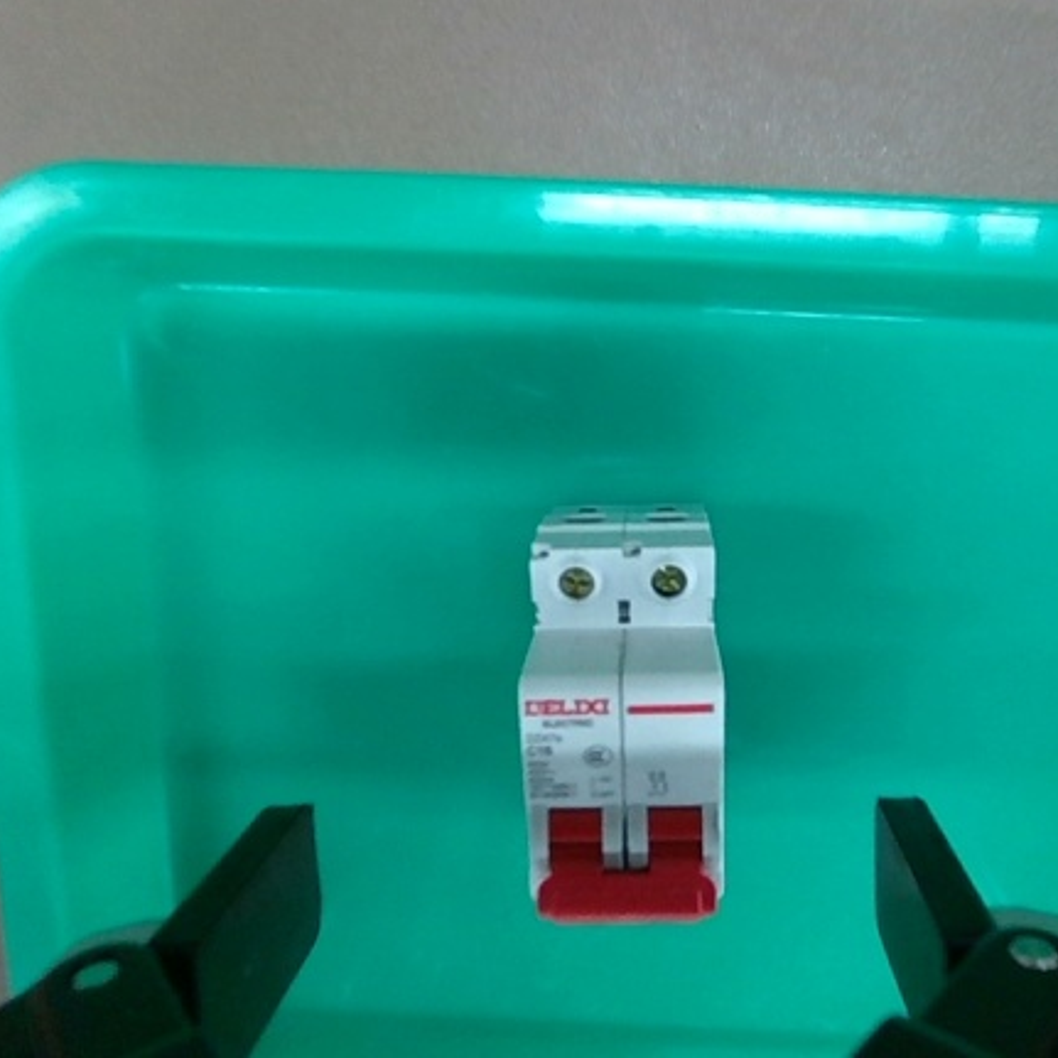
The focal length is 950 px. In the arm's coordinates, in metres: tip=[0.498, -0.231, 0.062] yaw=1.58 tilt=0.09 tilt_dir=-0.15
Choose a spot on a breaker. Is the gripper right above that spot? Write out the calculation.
Breaker: at (622, 676)
Where the gripper would land: (597, 809)
Offset right in the picture ≈ 0.005 m
Offset up in the picture ≈ 0.023 m
Picture right, in the arm's axes = (cos(yaw), sin(yaw)) = (cos(1.58), sin(1.58)) = (-0.009, 1.000)
Picture up, in the arm's axes = (-sin(yaw), cos(yaw)) = (-1.000, -0.009)
Move = offset right * picture right + offset up * picture up = 0.005 * (-0.009, 1.000) + 0.023 * (-1.000, -0.009) = (-0.023, 0.005) m
Goal = tip + move = (0.498, -0.231) + (-0.023, 0.005) = (0.475, -0.226) m
Length of the move = sqrt((-0.023)^2 + 0.005^2) = 0.024 m
Lined up (within 0.02 m)? 0.024 >= 0.02, so no
